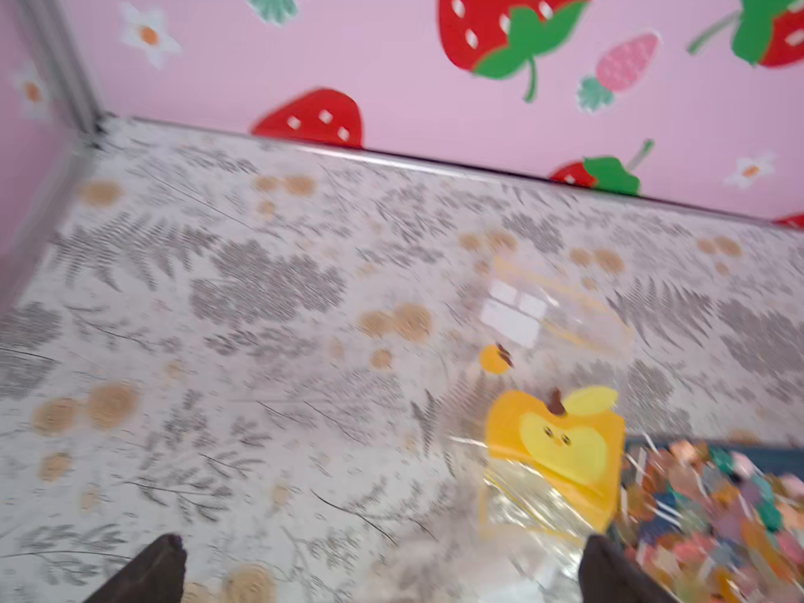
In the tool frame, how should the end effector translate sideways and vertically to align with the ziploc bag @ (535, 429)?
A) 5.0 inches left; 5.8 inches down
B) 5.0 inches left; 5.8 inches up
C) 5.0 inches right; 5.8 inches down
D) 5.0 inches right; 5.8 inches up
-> C) 5.0 inches right; 5.8 inches down
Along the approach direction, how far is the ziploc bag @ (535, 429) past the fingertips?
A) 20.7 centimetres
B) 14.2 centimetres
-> A) 20.7 centimetres
